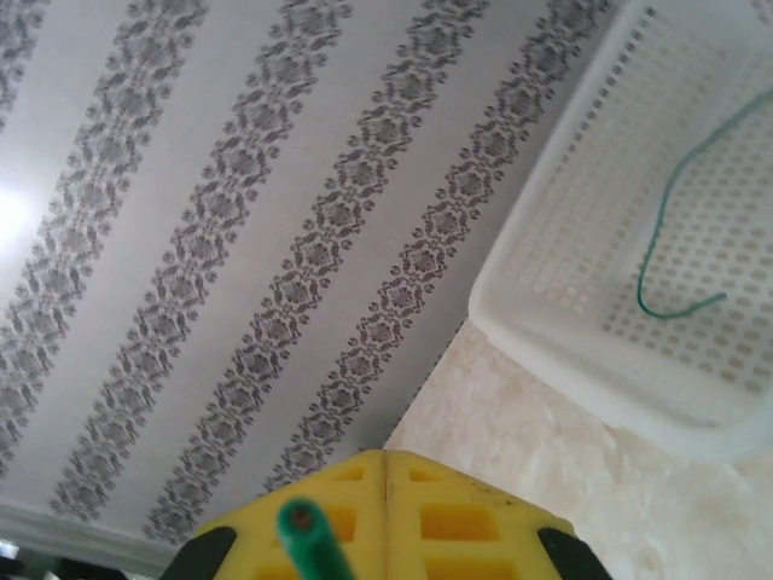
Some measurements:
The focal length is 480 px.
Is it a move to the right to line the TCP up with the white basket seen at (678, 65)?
Yes.

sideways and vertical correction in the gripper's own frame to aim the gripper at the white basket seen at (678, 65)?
0.241 metres right, then 0.074 metres up.

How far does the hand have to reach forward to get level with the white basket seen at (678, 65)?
0.361 metres.

